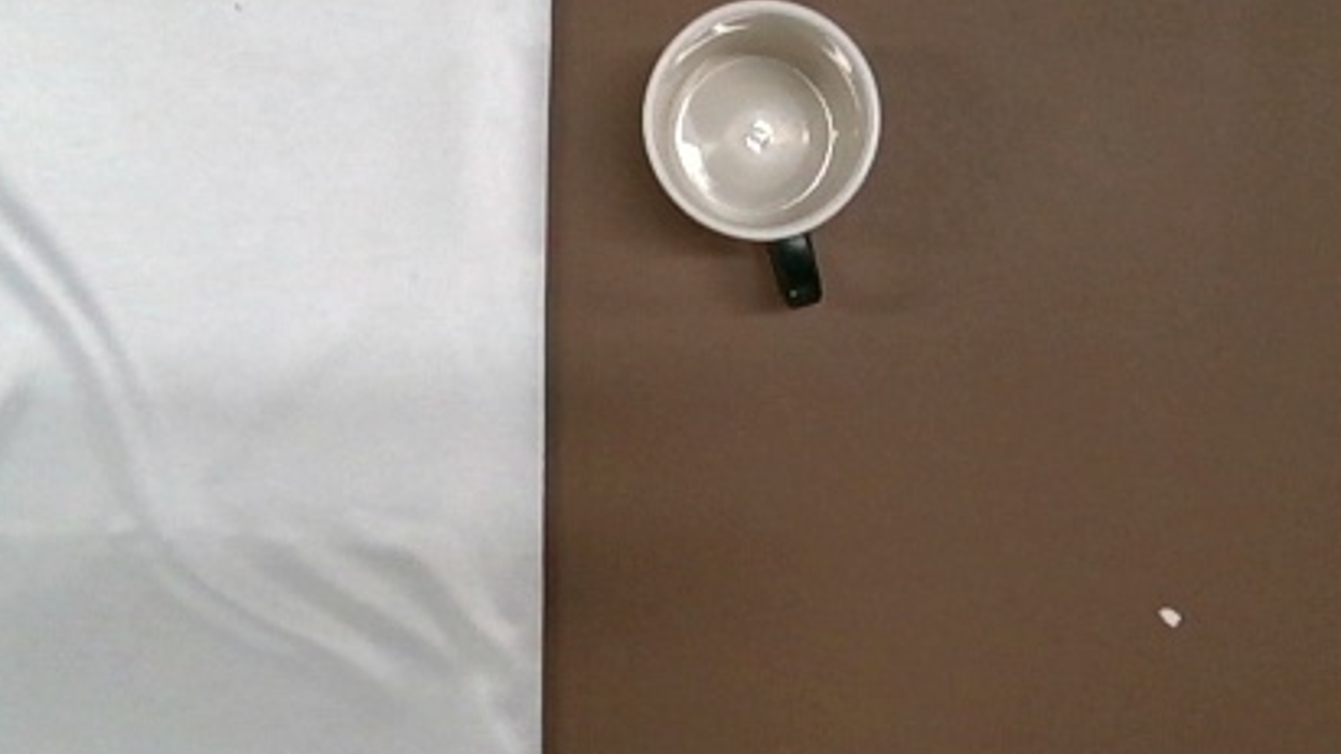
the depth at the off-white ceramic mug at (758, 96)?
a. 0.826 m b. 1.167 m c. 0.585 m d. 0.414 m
c
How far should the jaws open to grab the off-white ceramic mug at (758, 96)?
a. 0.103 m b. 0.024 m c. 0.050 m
a
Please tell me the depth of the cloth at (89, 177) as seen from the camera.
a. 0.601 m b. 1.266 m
a
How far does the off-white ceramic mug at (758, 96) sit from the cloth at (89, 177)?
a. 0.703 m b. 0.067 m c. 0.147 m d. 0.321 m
d
